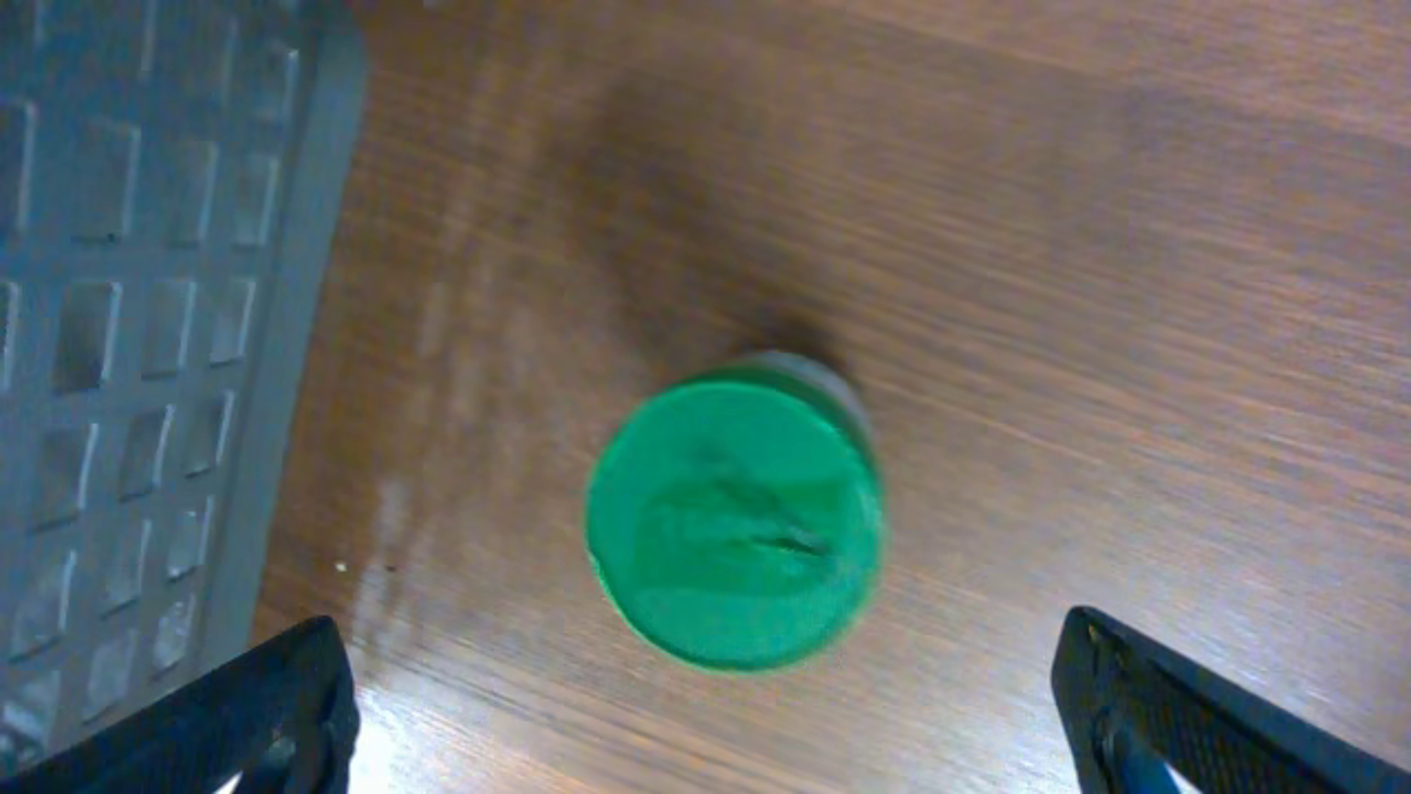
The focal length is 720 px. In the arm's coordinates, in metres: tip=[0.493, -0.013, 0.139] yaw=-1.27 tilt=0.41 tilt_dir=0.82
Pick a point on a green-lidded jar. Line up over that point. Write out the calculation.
Green-lidded jar: at (737, 528)
Spot straight below the gripper: (761, 528)
Gap right in the image ≈ -0.005 m
Gap up in the image ≈ 0.000 m
Image right, in the arm's axes = (cos(yaw), sin(yaw)) = (cos(-1.27), sin(-1.27)) = (0.296, -0.955)
Image up, in the arm's axes = (-sin(yaw), cos(yaw)) = (0.955, 0.296)
Move = gap right × image right + gap up × image up = -0.005 × (0.296, -0.955) + 0.000 × (0.955, 0.296) = (-0.001, 0.005) m
New position = tip + move = (0.493, -0.013) + (-0.001, 0.005) = (0.492, -0.008) m
Distance to move = √((-0.001)² + 0.005²) = 0.005 m
Lined up before moving (within 0.02 m)? 0.005 < 0.02, so yes
